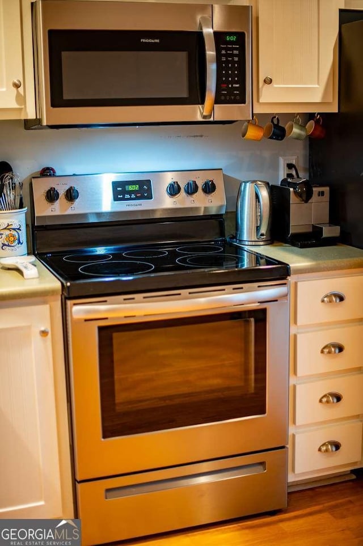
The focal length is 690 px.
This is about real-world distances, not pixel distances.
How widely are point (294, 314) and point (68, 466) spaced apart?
0.89m

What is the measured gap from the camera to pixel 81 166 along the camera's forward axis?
8.54 ft

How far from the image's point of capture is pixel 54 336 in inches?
82.4

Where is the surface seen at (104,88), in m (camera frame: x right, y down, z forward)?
(-0.26, -0.61, 2.29)

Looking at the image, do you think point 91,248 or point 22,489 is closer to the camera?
point 22,489

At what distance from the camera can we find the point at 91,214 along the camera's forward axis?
8.31 ft

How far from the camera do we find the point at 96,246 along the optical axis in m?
2.57

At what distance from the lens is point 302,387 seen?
2400mm

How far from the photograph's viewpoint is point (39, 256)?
248 cm

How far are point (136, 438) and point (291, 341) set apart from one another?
0.62m

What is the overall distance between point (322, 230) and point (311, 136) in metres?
0.42

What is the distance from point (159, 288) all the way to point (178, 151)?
31.7 inches

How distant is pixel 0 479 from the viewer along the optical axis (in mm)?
2125

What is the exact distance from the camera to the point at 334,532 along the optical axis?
90.1 inches

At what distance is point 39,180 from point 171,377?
2.84 feet

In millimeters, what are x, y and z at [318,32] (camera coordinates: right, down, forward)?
(493, -866, 2480)

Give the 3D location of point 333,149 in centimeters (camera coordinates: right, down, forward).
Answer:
(59, -48, 268)

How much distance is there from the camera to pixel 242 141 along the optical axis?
2.80 meters

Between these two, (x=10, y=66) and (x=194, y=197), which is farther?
(x=194, y=197)

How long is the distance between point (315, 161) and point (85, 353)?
1.33m
